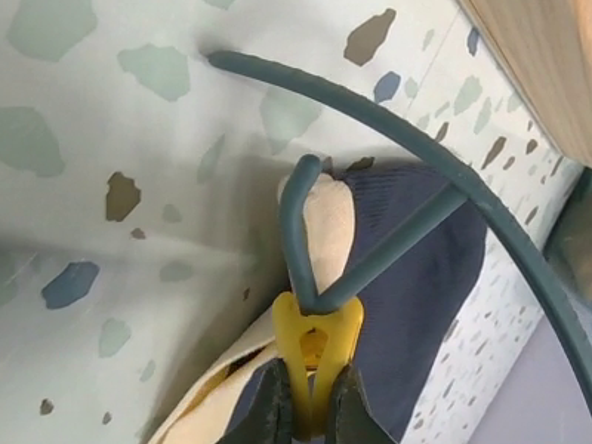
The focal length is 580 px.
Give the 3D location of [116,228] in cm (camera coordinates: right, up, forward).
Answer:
(-4.7, -0.2, 15.9)

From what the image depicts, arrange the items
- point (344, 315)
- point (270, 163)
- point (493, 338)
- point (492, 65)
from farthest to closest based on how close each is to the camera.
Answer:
point (493, 338) → point (492, 65) → point (270, 163) → point (344, 315)

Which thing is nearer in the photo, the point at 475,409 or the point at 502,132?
the point at 502,132

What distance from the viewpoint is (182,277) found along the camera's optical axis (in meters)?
0.185

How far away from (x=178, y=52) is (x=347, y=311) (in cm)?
7.6

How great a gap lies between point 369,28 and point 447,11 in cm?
4.8

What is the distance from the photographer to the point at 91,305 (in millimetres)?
164

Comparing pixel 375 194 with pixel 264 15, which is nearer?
pixel 264 15

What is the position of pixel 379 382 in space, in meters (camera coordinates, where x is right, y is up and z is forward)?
(0.048, -0.092, 0.323)

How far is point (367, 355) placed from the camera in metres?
0.295

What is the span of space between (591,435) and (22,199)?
0.696 metres

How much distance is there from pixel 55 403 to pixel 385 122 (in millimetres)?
123

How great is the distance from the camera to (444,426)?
561 millimetres

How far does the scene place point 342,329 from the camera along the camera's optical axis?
5.48 inches

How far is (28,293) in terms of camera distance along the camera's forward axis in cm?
14.8

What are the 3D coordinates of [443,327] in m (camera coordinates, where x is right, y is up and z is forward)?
(0.091, -0.066, 0.348)

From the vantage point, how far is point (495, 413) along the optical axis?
2.292 ft

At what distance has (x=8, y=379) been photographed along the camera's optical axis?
154mm

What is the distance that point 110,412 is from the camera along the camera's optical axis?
18.8cm

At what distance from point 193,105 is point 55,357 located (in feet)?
0.257

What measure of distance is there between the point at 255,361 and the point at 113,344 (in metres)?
0.057

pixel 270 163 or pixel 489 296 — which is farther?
pixel 489 296

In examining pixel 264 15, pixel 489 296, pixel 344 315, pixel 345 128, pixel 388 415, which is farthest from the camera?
pixel 489 296
